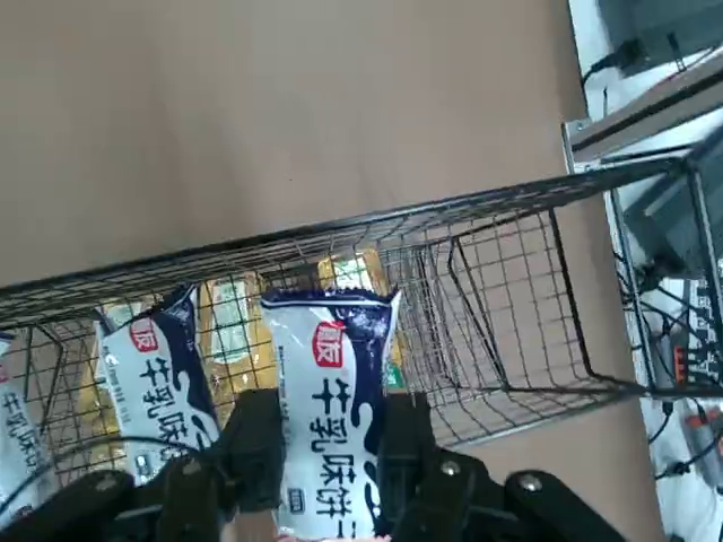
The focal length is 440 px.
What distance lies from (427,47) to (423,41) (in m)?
0.01

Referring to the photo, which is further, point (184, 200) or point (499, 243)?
point (499, 243)

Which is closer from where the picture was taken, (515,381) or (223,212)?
(223,212)

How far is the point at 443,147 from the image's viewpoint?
59.0 centimetres

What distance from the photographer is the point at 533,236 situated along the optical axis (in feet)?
1.98

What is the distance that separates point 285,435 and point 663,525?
0.76 m

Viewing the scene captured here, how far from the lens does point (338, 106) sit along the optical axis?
0.58 meters

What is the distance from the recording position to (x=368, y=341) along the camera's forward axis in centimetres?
11.8

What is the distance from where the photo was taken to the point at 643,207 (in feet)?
1.92

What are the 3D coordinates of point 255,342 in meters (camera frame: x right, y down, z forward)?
(-0.088, 0.054, 0.351)

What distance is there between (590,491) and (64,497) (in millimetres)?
700

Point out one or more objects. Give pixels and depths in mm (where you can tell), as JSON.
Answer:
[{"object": "like packet", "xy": [153, 378], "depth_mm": 195}, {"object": "black wire shelf", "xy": [508, 328]}]

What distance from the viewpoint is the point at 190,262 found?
145 mm

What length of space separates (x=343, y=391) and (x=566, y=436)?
0.60 meters

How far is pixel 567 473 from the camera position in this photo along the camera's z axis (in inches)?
24.01

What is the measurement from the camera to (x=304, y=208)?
0.57 metres

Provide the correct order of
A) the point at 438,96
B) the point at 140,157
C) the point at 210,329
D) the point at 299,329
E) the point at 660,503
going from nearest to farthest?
the point at 299,329 → the point at 210,329 → the point at 140,157 → the point at 438,96 → the point at 660,503

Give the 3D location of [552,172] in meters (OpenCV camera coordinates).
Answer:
(0.262, -0.144, 0.606)
